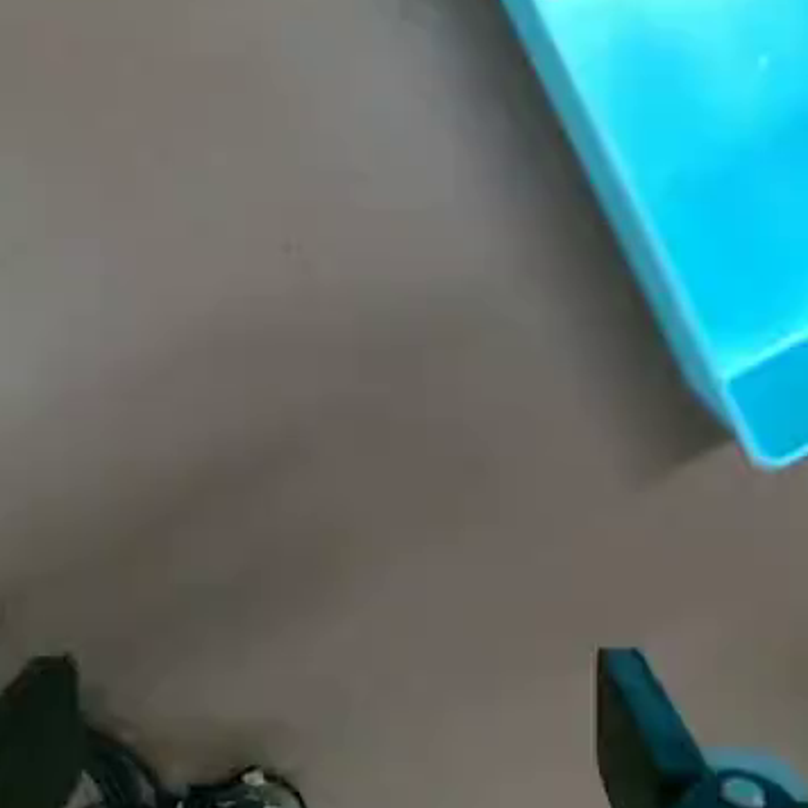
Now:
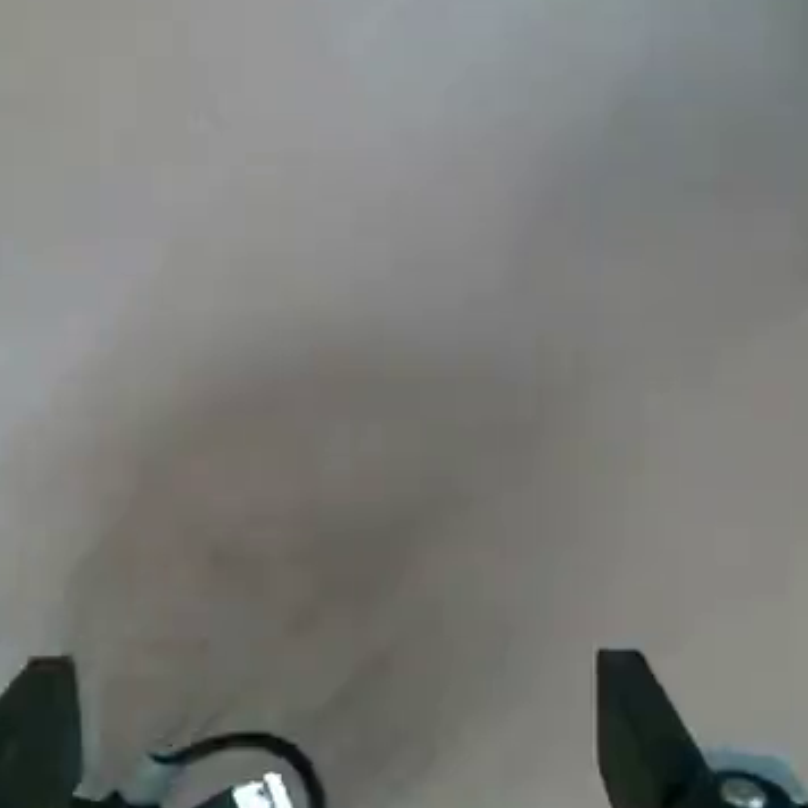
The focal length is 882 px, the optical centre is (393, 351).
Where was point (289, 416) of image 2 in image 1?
[232, 542]
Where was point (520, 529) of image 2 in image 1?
[356, 640]
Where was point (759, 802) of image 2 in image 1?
on the gripper
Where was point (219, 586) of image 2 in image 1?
[161, 633]
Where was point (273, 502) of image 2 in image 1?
[209, 590]
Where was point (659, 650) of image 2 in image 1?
[423, 731]
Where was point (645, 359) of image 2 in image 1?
[454, 558]
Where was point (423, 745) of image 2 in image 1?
[264, 759]
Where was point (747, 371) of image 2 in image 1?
[512, 579]
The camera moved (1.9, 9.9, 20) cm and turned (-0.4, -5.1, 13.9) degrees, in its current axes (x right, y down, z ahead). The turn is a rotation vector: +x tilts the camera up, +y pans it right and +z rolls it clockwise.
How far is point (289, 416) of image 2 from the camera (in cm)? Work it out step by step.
Match in image 1: (232, 542)
Lens distortion: small
With the camera's turn undone = (232, 542) rotated by (0.4, 5.1, -13.9) degrees = (360, 557)
Disparity in y = 557 - 416 = 141 px
Pixels from centre = 557 - 351 = 206 px
Depth = (focal length * move down - pixels from centre * move ahead) / disparity = (882 * 9.9 - 206 * 20) / 141 = (8731.8 - 4120) / 141 = 4611.8 / 141 = 32.7 cm
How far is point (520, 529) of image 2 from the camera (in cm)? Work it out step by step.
Match in image 1: (356, 640)
Lens distortion: small
With the camera's turn undone = (356, 640) rotated by (0.4, 5.1, -13.9) degrees = (504, 625)
Disparity in y = 625 - 529 = 96 px
Pixels from centre = 625 - 351 = 274 px
Depth = (focal length * move down - pixels from centre * move ahead) / disparity = (882 * 9.9 - 274 * 20) / 96 = (8731.8 - 5480) / 96 = 3251.8 / 96 = 33.9 cm
